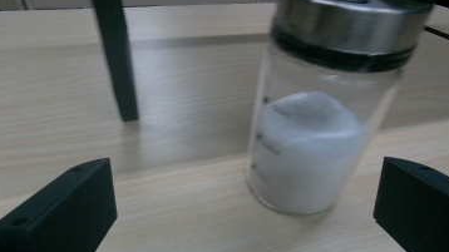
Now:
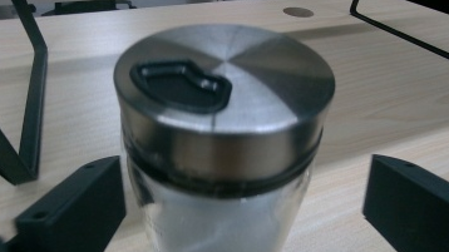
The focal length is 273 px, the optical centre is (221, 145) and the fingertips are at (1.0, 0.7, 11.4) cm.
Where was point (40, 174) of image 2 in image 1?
[140, 116]
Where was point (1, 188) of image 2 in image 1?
[113, 123]
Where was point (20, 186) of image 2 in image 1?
[127, 122]
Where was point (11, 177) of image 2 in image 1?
[123, 112]
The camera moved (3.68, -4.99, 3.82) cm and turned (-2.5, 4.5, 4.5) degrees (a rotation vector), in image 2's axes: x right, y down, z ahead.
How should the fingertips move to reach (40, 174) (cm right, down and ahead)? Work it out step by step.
Same point in image 1: (140, 116)
Lens distortion: small
With the camera's turn undone = (140, 116) rotated by (2.5, -4.5, -4.5) degrees = (113, 110)
Parallax in x = 113 - 40 = 73 px
Pixels from centre = 113 - 221 = -108 px
Depth = (focal length · move right - pixels from centre · move ahead) / parallax = (273 · 3.68 - (-108) · 3.82) / 73 = (1004.64 - (-412.56)) / 73 = 1417.2 / 73 = 19.4 cm
Right of the camera = (x - centre x) · depth / focal length = (40 - 221) · 19.4 / 273 = -12.9 cm
Down from the camera = (y - centre y) · depth / focal length = (174 - 145) · 19.4 / 273 = 2.1 cm
Offset = (right, down, depth) - fingertips = (-12.9, 2.1, 19.4) - (1.0, 0.7, 11.4) = (-13.9, 1.4, 8.0) cm
Would the fingertips close on that exact spot? no
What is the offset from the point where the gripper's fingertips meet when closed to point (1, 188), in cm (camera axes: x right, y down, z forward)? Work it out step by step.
Same point in image 1: (113, 123)
Lens distortion: small
With the camera's turn undone = (113, 123) rotated by (2.5, -4.5, -4.5) degrees = (85, 120)
Parallax in x = 85 - 1 = 84 px
Pixels from centre = 85 - 221 = -136 px
Depth = (focal length · move right - pixels from centre · move ahead) / parallax = (273 · 3.68 - (-136) · 3.82) / 84 = (1004.64 - (-519.52)) / 84 = 1524.16 / 84 = 18.1 cm
Right of the camera = (x - centre x) · depth / focal length = (1 - 221) · 18.1 / 273 = -14.6 cm
Down from the camera = (y - centre y) · depth / focal length = (188 - 145) · 18.1 / 273 = 2.9 cm
Offset = (right, down, depth) - fingertips = (-14.6, 2.9, 18.1) - (1.0, 0.7, 11.4) = (-15.6, 2.2, 6.7) cm
Would the fingertips close on that exact spot? no
